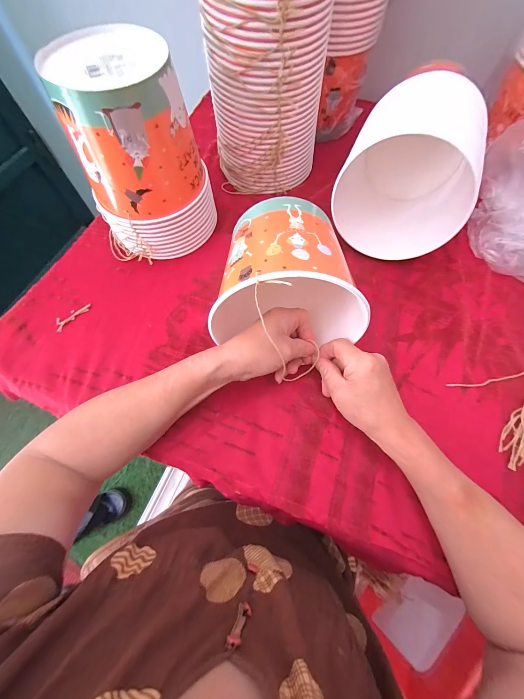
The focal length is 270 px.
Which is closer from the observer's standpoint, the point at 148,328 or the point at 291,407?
the point at 291,407

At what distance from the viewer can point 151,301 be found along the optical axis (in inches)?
15.75

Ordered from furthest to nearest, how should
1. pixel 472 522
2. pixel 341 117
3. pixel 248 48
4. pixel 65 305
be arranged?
pixel 341 117 > pixel 65 305 > pixel 248 48 > pixel 472 522

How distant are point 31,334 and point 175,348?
207 mm

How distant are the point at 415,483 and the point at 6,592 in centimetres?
33.3

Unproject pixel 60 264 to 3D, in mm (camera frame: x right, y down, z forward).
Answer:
(-322, -135, 436)

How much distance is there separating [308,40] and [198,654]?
605mm

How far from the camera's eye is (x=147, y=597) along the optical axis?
0.212m

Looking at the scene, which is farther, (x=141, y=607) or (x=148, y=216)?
(x=148, y=216)

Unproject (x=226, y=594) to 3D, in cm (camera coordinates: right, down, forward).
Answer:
(-3.1, 21.7, 24.3)

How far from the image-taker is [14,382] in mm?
363

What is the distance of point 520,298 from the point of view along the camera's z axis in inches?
15.13

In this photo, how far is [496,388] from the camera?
346 mm

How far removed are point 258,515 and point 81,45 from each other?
2.008ft

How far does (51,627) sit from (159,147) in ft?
1.404

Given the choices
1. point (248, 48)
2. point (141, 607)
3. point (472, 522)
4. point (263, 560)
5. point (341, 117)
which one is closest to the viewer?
point (141, 607)

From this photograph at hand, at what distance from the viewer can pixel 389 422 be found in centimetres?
27.2

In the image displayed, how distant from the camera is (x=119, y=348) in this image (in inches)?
14.63

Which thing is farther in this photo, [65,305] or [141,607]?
[65,305]

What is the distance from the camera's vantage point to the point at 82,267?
0.428 metres

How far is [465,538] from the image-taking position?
0.242 m

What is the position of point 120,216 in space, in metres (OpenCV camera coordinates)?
(-0.196, -0.183, 0.378)

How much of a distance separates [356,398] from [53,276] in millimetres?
473
